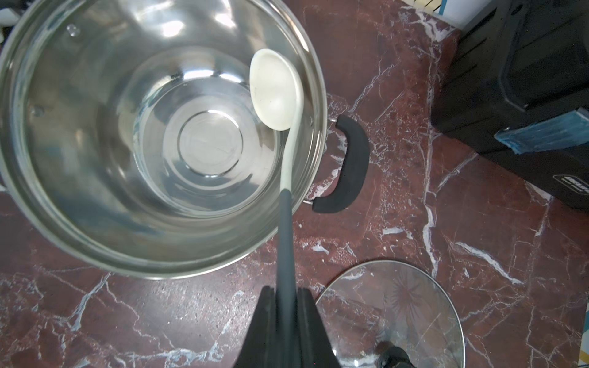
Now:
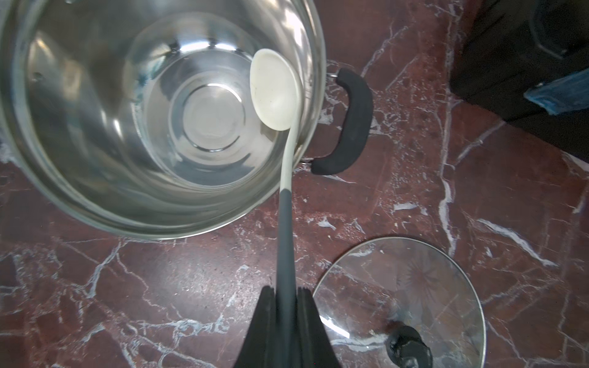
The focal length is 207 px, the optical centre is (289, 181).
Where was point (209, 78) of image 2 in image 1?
[207, 105]
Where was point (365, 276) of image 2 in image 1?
[357, 298]
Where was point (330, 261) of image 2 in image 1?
[324, 285]
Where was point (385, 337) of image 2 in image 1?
[375, 357]
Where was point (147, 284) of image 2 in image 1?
[138, 314]
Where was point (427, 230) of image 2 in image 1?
[412, 253]
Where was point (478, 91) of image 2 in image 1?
[456, 128]
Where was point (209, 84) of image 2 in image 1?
[207, 110]
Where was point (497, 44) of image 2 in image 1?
[471, 90]
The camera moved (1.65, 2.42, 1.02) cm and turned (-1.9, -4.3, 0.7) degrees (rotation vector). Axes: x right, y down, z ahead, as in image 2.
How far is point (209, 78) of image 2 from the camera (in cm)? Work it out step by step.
Match in image 1: (207, 105)
Lens distortion: small, but non-square pixels can throw off triangulation
Depth ≈ 28.3 cm
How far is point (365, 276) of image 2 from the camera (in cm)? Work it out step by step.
Match in image 1: (357, 298)
Lens distortion: small, but non-square pixels can throw off triangulation
Depth ≈ 28.1 cm
